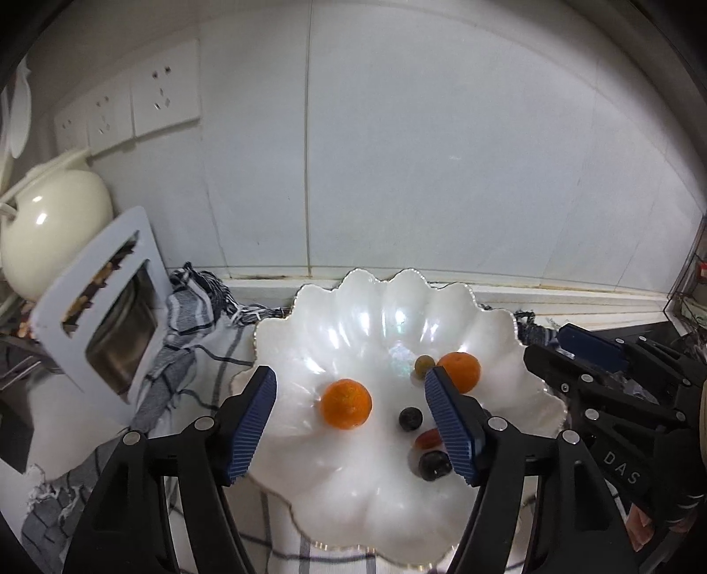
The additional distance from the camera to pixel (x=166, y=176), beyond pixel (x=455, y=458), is 15.2 cm.
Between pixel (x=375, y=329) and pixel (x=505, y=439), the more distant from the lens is pixel (x=375, y=329).
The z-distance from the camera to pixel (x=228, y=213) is 26.8 cm.
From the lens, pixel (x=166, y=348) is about 25.2 cm away.
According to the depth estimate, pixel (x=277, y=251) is 30.4 cm from the camera.
